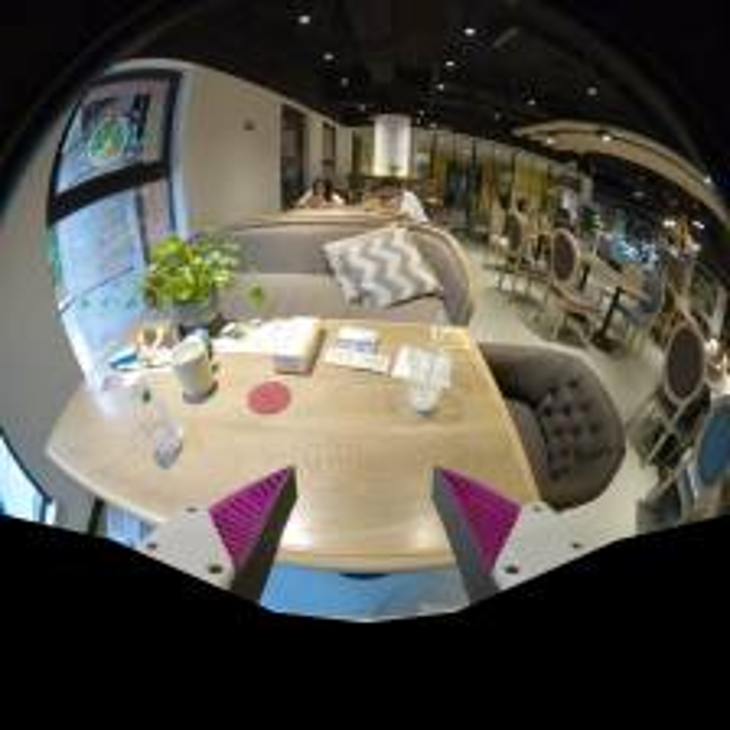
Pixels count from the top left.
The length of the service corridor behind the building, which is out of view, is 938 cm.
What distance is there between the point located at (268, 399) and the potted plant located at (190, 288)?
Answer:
35.9 cm
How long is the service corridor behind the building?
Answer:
The service corridor behind the building is 938 cm long.
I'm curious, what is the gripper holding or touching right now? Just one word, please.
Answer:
Nothing
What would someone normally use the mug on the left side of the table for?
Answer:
It is normally used for drinking hot beverages such as coffee or tea.
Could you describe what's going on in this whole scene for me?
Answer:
This is a fisheye view of a café or restaurant seating area, with a wooden table in front that holds a leafy plant, a mug, a clear cup and some papers. A padded bench with a zigzag-patterned cushion sits behind the table, beside a window on the left. More tables and chairs, along with a few people, are visible farther back under a dark ceiling with small lights.
